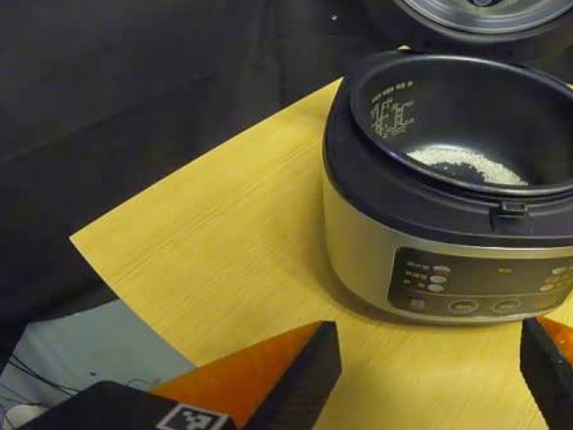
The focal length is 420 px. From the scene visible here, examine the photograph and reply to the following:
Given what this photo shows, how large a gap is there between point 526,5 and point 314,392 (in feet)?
1.201

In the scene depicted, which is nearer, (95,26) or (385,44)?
(95,26)

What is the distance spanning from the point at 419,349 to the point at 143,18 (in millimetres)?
767

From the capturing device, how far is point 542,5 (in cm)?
26.2

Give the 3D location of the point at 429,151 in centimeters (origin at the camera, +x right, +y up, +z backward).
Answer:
(14.5, 7.3, -39.8)

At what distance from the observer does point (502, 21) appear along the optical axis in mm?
290

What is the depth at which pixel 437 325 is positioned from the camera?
313 millimetres

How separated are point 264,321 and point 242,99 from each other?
0.771 m

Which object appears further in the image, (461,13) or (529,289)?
(461,13)

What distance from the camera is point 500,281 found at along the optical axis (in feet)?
0.749

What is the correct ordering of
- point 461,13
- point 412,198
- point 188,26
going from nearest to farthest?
1. point 412,198
2. point 461,13
3. point 188,26

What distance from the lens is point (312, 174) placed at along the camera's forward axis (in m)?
0.462

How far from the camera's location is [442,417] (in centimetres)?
25.6

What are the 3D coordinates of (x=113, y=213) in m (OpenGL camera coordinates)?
(-0.197, -0.006, -0.437)

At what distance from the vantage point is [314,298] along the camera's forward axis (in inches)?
13.73

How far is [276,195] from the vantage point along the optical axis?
445mm

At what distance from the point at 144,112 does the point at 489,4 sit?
0.720m

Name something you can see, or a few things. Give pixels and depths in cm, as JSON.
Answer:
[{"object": "rice cooker", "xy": [462, 233], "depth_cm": 20.7}]
